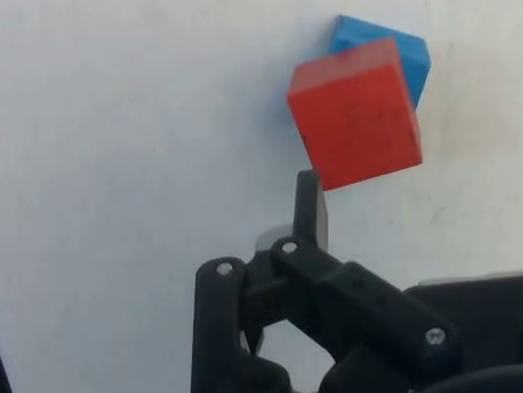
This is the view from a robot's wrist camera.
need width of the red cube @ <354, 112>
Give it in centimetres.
5.0 cm
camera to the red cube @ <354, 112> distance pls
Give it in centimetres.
32.4 cm
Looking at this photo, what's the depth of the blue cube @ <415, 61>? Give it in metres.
0.363 m
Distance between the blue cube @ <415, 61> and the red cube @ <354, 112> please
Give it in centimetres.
5.9 cm
